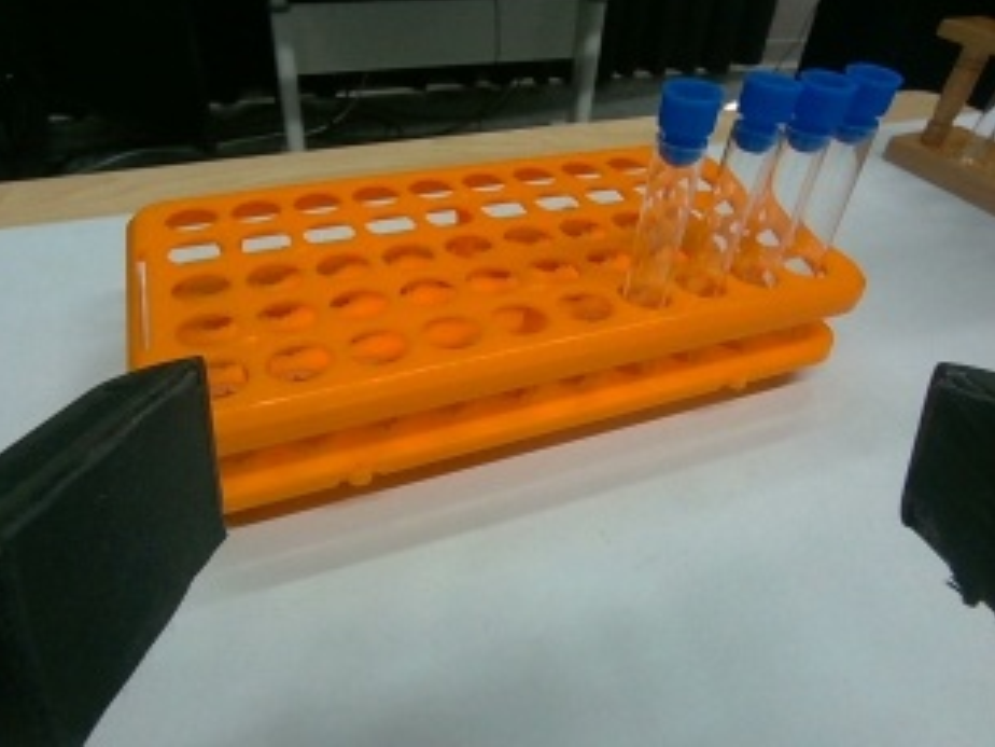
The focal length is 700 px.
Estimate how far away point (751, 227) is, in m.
0.235
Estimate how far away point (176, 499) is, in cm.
7.7
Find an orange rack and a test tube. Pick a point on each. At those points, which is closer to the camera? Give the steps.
Orange rack: pixel (395, 305), depth ~ 22.0 cm
Test tube: pixel (692, 95), depth ~ 19.2 cm
Comparison: 19.2 < 22.0
Answer: test tube
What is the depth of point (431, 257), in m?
0.248
